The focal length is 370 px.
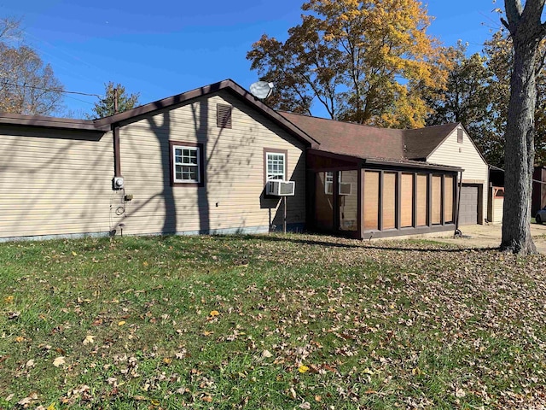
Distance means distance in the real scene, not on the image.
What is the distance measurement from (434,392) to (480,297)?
311 centimetres

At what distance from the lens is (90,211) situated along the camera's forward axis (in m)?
9.27

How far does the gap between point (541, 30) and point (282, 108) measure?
70.4 feet

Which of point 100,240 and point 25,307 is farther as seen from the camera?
point 100,240

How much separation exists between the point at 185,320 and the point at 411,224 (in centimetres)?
1043

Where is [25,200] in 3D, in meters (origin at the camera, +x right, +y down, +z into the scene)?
(-5.70, -0.11, 8.50)

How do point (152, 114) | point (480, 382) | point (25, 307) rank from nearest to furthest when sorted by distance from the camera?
point (480, 382)
point (25, 307)
point (152, 114)

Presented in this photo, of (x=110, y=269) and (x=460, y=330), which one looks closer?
(x=460, y=330)

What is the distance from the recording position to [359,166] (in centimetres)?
1094

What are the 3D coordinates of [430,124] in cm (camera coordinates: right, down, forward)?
(1490, -763, 3497)

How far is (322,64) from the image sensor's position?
88.0ft

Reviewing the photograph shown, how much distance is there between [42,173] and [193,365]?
737 centimetres

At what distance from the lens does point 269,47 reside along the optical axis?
28344mm

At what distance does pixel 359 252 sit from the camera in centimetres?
898

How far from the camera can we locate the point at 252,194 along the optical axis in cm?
1177

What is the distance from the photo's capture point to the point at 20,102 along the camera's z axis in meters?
25.5

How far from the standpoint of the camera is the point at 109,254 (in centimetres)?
720

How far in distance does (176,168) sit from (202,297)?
20.3 ft

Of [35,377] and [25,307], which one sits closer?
[35,377]

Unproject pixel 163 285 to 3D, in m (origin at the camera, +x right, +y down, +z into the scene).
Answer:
(-1.57, 1.15, 5.28)

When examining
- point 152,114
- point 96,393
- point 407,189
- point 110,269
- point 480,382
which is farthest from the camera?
point 407,189

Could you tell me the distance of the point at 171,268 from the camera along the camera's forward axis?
6.32 metres

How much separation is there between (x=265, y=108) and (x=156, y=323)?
885 cm
